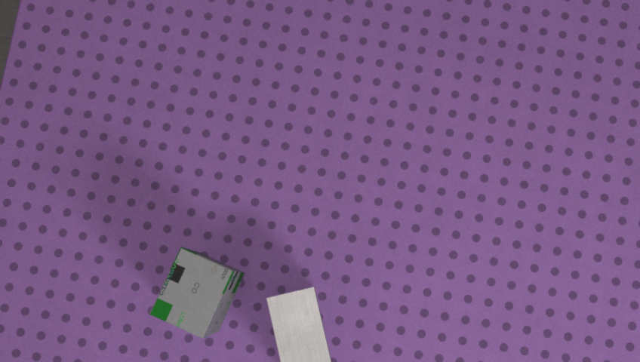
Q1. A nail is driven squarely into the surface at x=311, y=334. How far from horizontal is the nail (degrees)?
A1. 90 deg.

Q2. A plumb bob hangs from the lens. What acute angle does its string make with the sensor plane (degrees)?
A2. 82 deg.

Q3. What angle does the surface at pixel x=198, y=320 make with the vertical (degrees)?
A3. 90 deg.

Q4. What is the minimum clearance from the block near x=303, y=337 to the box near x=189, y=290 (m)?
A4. 0.029 m.

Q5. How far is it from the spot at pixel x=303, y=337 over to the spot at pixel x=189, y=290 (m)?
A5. 0.095 m.

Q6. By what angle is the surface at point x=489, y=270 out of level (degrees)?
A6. 0 deg.

